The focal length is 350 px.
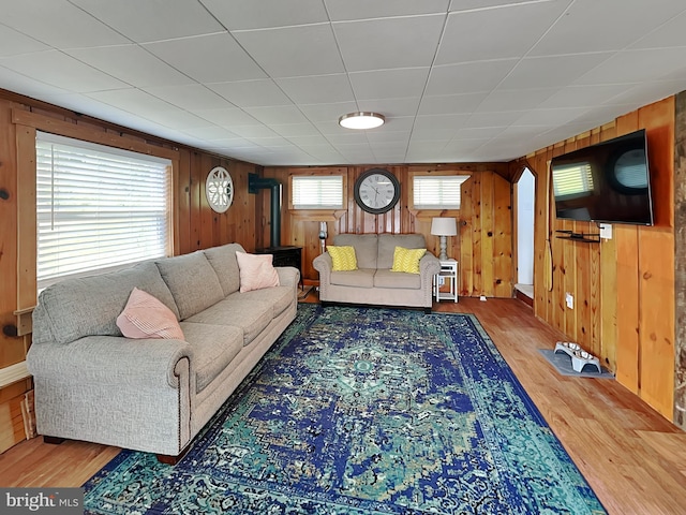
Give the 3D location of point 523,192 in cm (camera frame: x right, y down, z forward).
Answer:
(274, -98, 531)

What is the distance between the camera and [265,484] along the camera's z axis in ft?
5.74

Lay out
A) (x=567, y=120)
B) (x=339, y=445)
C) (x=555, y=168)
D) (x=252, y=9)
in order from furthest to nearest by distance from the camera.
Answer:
1. (x=555, y=168)
2. (x=567, y=120)
3. (x=339, y=445)
4. (x=252, y=9)

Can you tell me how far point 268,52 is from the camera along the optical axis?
1.66 m

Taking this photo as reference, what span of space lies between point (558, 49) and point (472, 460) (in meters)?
2.13

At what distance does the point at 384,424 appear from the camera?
2248 mm

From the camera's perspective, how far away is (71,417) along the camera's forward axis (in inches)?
77.5

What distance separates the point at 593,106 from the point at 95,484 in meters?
3.87

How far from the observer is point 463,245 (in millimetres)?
5648

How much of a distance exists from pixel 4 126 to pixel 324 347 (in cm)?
289

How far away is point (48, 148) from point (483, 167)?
5.31 m

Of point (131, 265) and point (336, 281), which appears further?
point (336, 281)

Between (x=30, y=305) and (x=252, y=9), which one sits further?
(x=30, y=305)

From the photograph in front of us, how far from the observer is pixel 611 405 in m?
2.48

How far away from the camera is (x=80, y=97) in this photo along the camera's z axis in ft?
7.48

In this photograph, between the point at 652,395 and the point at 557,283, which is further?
the point at 557,283

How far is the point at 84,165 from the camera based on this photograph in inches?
109

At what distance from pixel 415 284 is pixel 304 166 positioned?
278 centimetres

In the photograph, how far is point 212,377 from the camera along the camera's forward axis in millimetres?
2207

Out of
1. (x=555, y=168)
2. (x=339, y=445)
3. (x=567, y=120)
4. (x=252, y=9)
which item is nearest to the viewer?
(x=252, y=9)

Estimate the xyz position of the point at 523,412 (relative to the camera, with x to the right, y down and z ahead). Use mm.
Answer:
(1218, 1045, 2357)

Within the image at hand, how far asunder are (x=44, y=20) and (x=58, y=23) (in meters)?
0.04

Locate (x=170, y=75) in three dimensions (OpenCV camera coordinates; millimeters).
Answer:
(-949, -1003, 1929)
